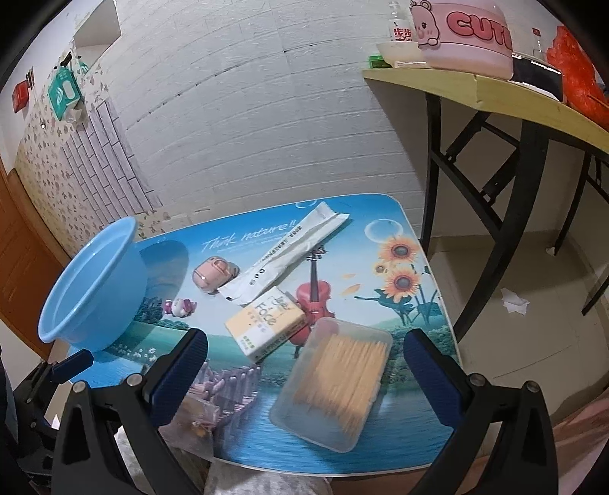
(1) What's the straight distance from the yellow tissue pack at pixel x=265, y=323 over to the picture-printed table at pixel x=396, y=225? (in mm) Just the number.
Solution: 204
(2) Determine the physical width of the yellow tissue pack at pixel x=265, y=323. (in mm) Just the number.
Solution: 63
